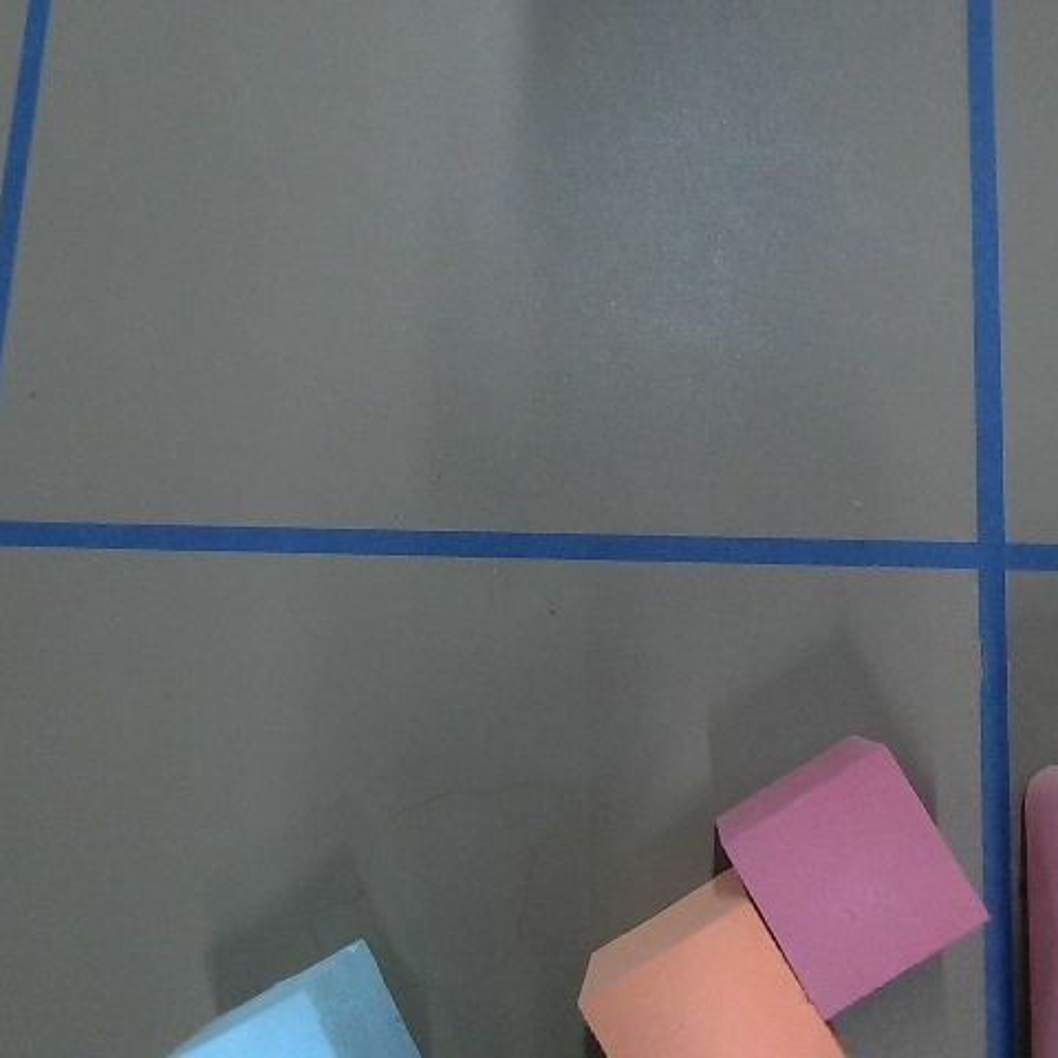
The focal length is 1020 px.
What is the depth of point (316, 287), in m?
0.416
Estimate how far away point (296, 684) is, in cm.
39.4
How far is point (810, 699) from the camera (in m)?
0.383
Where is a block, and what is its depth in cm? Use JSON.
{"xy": [856, 882], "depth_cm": 31.5}
